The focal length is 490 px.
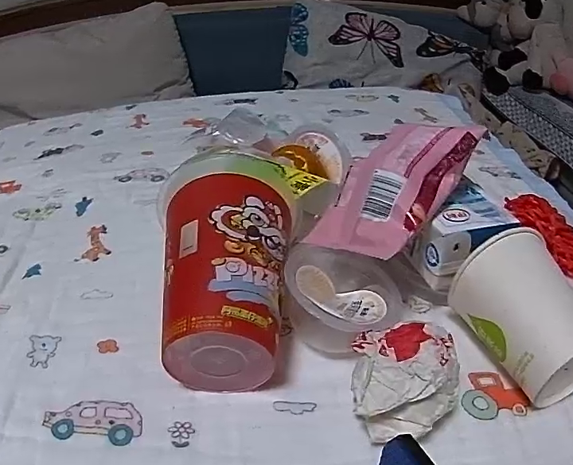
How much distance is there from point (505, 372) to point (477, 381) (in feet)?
0.072

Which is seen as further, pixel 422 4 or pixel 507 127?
pixel 422 4

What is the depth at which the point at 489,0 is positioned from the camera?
1.366 metres

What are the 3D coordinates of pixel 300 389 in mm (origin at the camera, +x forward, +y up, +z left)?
(251, -82, -9)

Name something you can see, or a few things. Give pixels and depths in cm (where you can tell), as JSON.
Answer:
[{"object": "red snack tub", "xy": [224, 287], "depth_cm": 22.7}, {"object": "clear lidded cup", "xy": [346, 299]}, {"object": "pink bag", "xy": [398, 191], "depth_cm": 27.3}, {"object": "white paper cup", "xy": [525, 311], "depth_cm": 23.7}, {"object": "milk carton", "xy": [458, 231], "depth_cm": 27.5}, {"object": "crumpled wrapper", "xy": [406, 378], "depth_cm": 20.8}]

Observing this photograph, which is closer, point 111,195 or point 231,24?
point 111,195

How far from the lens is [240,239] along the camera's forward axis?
0.249 meters

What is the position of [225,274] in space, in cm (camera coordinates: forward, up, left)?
(23.2, -2.0, 2.9)

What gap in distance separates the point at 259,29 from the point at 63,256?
1.140m

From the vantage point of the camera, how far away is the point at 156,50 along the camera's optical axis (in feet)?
3.947

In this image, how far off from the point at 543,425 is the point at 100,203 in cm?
38.9

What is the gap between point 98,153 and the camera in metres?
0.519

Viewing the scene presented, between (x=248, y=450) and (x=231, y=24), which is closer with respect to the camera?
(x=248, y=450)

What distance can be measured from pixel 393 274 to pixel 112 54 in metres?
1.076

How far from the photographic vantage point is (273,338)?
0.229 m

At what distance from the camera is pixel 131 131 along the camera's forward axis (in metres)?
0.572

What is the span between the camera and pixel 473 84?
4.454ft

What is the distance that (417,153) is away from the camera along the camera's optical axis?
0.937 ft
